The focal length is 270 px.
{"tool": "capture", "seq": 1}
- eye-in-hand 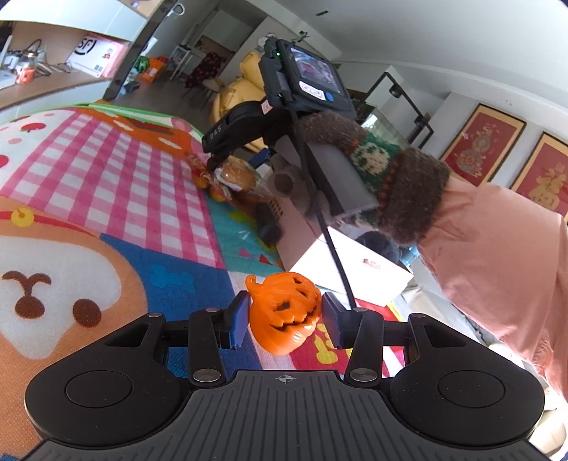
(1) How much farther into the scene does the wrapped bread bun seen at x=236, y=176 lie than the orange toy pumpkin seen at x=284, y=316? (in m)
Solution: 0.180 metres
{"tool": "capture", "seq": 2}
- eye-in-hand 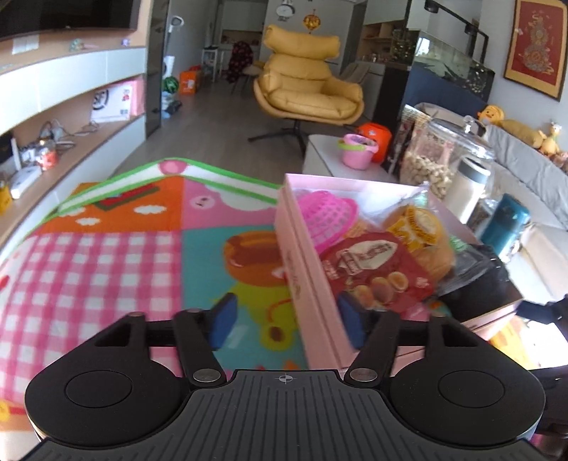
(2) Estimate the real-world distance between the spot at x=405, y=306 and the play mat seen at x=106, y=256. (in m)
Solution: 0.267 metres
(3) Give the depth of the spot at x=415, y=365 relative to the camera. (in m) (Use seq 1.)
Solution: 0.060 metres
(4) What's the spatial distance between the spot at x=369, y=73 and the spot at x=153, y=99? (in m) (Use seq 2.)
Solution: 2.993 metres
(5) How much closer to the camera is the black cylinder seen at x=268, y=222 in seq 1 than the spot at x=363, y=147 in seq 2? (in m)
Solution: 0.448 metres
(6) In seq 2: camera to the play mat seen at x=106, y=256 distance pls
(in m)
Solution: 0.220 metres
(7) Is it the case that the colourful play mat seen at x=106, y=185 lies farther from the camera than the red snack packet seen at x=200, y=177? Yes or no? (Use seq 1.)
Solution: no
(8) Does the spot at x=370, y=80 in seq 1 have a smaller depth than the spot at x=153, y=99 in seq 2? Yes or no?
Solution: no
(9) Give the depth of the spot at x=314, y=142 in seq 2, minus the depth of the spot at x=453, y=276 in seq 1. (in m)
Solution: 0.787 metres
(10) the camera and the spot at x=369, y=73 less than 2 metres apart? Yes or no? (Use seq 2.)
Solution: no
